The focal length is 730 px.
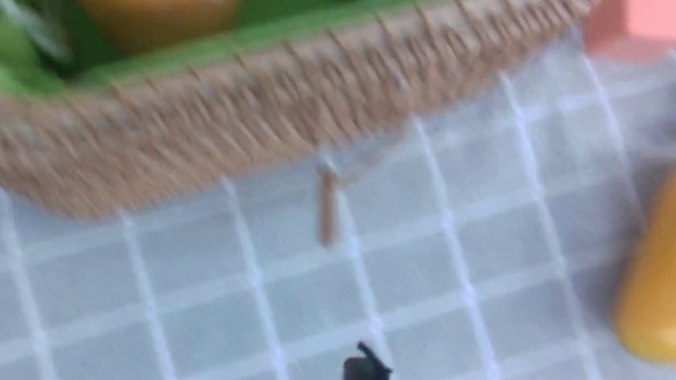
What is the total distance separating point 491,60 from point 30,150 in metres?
0.163

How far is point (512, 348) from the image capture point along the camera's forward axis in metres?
0.363

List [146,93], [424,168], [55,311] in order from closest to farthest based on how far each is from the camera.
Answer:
[146,93] → [55,311] → [424,168]

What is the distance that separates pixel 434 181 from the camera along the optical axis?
0.367 m

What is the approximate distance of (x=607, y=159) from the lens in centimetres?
39.0

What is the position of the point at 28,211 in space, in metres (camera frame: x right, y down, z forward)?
(-0.131, 0.009, 0.302)

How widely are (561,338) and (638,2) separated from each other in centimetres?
16.5

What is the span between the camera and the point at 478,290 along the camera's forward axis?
14.29 inches

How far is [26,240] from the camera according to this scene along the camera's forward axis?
0.300 meters

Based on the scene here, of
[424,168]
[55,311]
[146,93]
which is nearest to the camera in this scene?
[146,93]

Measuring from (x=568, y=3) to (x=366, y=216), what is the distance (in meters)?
0.143

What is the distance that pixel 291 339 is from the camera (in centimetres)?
33.0

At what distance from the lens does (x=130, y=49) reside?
308 millimetres

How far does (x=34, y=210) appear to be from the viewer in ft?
0.994

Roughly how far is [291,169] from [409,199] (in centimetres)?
6.1

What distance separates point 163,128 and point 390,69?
0.076m

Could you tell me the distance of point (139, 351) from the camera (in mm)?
305

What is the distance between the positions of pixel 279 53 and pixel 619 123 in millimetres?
242

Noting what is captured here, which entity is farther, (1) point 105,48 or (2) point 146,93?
(1) point 105,48

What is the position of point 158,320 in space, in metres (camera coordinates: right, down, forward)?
(-0.077, 0.057, 0.309)

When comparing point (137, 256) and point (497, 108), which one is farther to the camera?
point (497, 108)

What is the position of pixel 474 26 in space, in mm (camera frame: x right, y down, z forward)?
(43, -52, 239)

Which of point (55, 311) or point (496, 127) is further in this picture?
point (496, 127)
